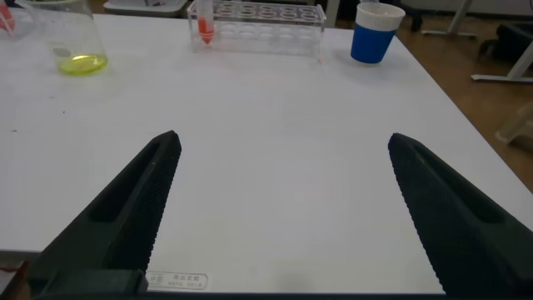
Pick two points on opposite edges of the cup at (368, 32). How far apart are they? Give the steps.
Real size ≈ 6.6 cm
Edge pixels: (354, 30), (393, 36)
Apparent size = √((393 − 354)² + (36 − 30)²) = 39 px
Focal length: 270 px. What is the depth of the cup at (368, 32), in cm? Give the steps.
Distance = focal length × real size / apparent size = 270 × 6.6 / 39 = 45.7 cm
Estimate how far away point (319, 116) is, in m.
0.380
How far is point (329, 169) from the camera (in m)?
0.308
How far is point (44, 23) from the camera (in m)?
0.370
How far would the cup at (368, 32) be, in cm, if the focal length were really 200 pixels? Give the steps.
Distance = focal length × real size / apparent size = 200 × 6.6 / 39 = 33.8 cm
